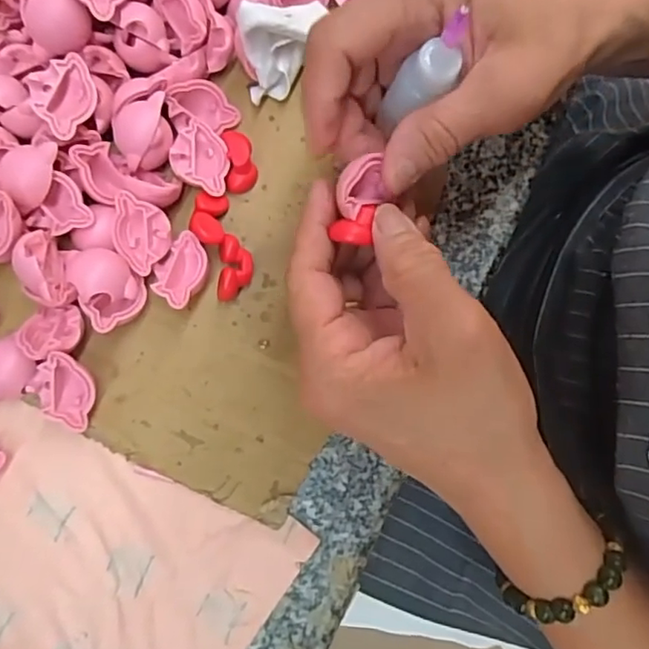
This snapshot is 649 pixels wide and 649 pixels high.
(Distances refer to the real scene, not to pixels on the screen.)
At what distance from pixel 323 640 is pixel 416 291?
170 mm

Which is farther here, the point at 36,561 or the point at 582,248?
the point at 582,248

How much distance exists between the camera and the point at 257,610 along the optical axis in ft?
0.882

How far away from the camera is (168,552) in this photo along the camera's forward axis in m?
0.270

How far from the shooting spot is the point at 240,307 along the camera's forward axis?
283 mm

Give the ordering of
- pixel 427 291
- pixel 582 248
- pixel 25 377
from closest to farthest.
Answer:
1. pixel 427 291
2. pixel 25 377
3. pixel 582 248

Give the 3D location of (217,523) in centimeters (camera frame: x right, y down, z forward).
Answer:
(-4.9, 9.1, 27.2)

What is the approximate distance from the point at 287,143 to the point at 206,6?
0.248ft

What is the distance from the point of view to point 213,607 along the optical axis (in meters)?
0.268

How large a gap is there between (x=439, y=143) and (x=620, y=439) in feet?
0.409

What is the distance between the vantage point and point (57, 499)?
0.275m

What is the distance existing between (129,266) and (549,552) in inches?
8.19

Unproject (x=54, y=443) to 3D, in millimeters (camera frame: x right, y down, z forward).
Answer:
(-126, 55, 275)

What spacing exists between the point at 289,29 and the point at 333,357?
0.164 meters

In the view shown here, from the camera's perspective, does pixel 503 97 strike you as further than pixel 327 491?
No

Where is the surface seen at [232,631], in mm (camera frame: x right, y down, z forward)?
(-41, 136, 267)

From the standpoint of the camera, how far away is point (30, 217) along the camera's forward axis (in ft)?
0.876

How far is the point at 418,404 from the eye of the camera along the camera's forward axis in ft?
0.647

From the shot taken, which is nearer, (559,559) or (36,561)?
(559,559)

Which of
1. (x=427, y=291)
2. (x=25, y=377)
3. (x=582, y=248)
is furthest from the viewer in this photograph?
(x=582, y=248)

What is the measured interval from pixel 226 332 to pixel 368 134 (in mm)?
112

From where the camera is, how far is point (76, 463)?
0.275 metres

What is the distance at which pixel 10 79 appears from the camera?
10.69 inches
